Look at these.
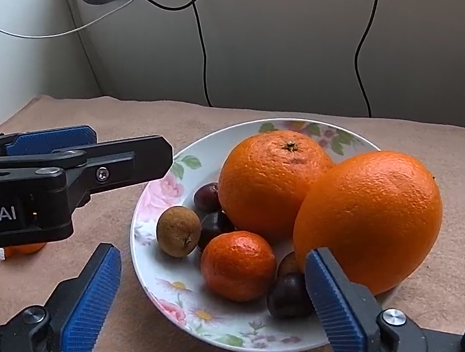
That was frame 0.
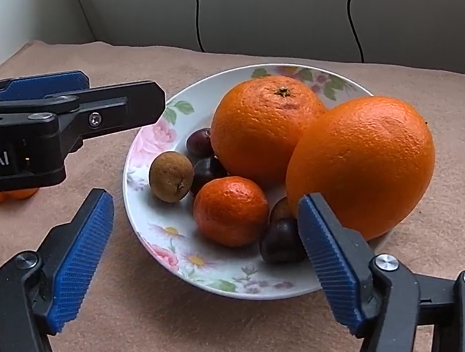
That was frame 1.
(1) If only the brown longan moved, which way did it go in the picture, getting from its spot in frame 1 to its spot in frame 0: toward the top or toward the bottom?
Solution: Toward the bottom.
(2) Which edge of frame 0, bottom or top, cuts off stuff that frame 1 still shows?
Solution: Bottom.
